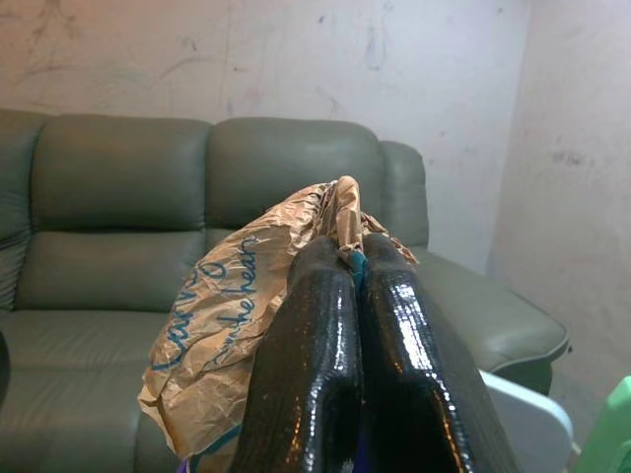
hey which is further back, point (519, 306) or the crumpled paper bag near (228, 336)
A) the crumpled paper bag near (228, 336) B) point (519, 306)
B
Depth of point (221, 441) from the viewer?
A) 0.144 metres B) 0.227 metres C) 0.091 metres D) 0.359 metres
C
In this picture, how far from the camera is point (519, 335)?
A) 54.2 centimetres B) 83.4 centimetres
B
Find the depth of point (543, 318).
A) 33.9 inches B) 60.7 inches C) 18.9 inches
A
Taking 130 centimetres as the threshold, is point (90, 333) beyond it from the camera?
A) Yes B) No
B
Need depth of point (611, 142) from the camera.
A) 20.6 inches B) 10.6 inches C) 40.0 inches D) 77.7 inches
C
